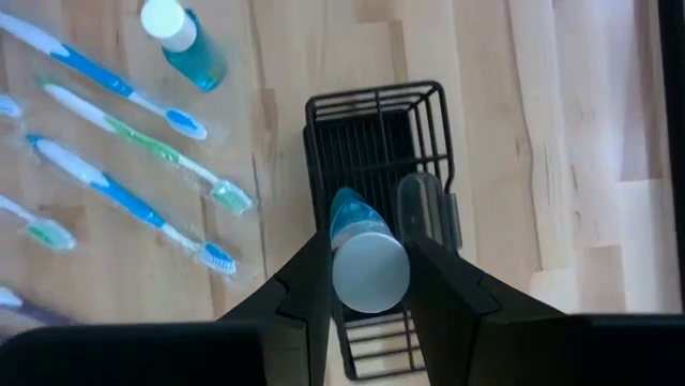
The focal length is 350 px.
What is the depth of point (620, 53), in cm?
29.6
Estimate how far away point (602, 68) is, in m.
0.295
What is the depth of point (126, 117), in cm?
26.7
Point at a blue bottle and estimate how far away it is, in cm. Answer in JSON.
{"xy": [194, 55], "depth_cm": 21.6}
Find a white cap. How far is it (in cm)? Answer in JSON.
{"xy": [369, 258], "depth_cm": 9.2}
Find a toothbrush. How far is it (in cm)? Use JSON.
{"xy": [84, 172], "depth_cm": 26.1}
